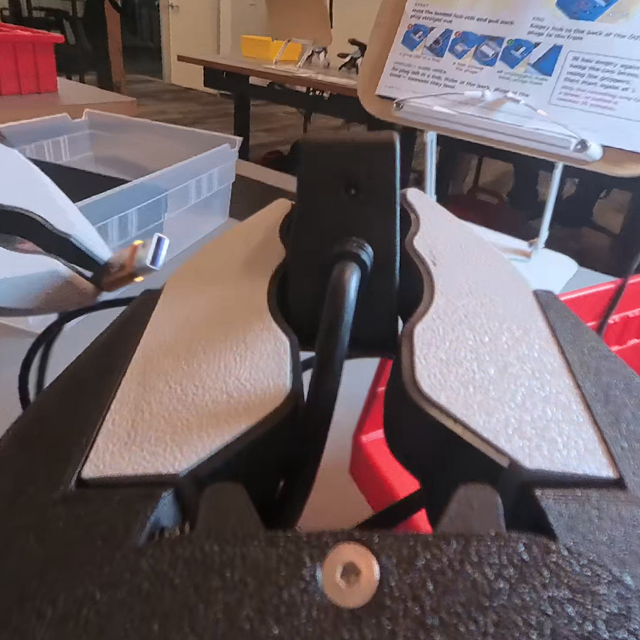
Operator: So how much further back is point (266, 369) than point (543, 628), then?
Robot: About 3.0 cm
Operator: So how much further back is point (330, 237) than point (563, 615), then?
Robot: About 4.3 cm
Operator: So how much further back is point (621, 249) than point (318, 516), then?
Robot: About 98.7 cm
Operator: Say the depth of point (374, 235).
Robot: About 9.3 cm
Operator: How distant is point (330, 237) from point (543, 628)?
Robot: About 6.5 cm
